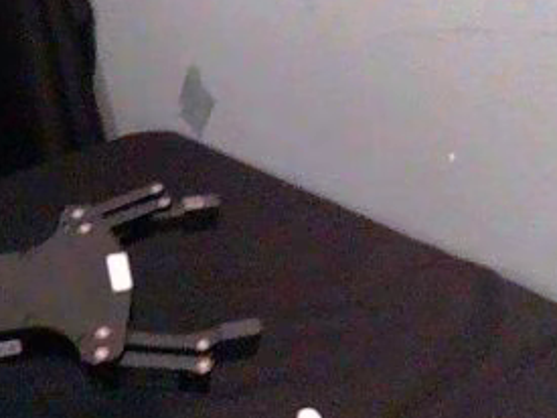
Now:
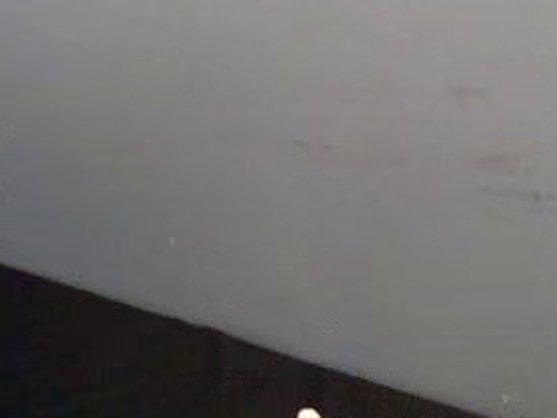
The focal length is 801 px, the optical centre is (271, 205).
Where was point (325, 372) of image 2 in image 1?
out of view
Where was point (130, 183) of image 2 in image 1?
[411, 82]
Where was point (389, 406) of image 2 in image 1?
out of view
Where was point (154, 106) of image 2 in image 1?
out of view
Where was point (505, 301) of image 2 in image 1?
out of view
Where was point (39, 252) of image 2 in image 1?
[276, 149]
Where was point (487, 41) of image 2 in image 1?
out of view
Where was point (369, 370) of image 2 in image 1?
out of view
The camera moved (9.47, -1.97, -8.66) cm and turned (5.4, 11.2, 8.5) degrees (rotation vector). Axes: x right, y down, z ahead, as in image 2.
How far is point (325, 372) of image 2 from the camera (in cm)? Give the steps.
In image 1: out of view, so can't triangulate
Estimated depth ≈ 58.5 cm
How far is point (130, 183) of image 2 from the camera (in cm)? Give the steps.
In image 1: (411, 82)
Lens distortion: small
Without the rotation = (411, 82) rotated by (-5.4, -11.2, -8.5) degrees = (239, 152)
Disparity in x = 239 − 130 = 109 px
Pixels from centre = 239 − 271 = -32 px
Depth = (focal length × move right − pixels from centre × move ahead) / disparity = (801 × 9.47 − (-32) × (-8.66)) / 109 = (7585.47 − 277.12) / 109 = 7308.35 / 109 = 67.0 cm
